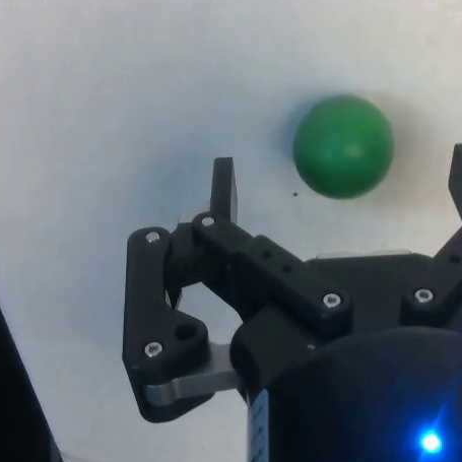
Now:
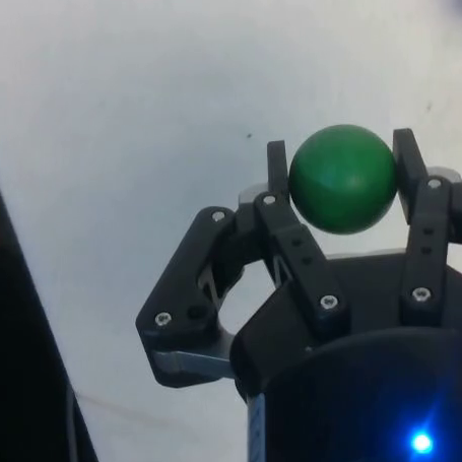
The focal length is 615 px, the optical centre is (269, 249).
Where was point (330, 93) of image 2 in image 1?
[409, 150]
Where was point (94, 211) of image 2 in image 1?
[92, 268]
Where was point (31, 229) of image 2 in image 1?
[12, 284]
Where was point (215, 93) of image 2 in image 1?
[258, 142]
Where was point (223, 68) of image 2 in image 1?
[272, 112]
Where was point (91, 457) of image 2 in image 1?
out of view
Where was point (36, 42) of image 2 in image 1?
[22, 66]
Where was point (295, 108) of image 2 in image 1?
hidden
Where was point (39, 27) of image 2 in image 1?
[27, 48]
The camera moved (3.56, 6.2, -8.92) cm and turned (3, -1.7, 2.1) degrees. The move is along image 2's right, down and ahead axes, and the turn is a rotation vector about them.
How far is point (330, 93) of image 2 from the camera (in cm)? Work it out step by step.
In image 1: (409, 150)
Lens distortion: small
Corrected for the turn = (409, 150) rotated by (-3, 1.7, -2.1) degrees = (424, 177)
Shift in x = 424 - 330 = 94 px
Pixels from centre = 424 - 269 = 155 px
Depth = (focal length * move right - pixels from centre * move ahead) / shift = (615 * 3.56 - 155 * (-8.92)) / 94 = (2189.4 - (-1382.6)) / 94 = 3572 / 94 = 38.0 cm
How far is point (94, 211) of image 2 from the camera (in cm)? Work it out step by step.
In image 1: (92, 268)
Lens distortion: small
Corrected for the turn = (92, 268) rotated by (-3, 1.7, -2.1) degrees = (112, 306)
Shift in y = 306 - 211 = 95 px
Pixels from centre = 306 - 249 = 57 px
Depth = (focal length * move down - pixels from centre * move ahead) / shift = (615 * 6.2 - 57 * (-8.92)) / 95 = (3813 - (-508.44)) / 95 = 4321.44 / 95 = 45.5 cm
